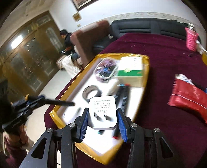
| depth of the white charger plug at [102, 111] (millimeters) | 111 |
| pixel [165, 115] distance from viewpoint (millimeters) | 134 |
| pixel [101, 22] distance from viewpoint (millimeters) | 1239 |
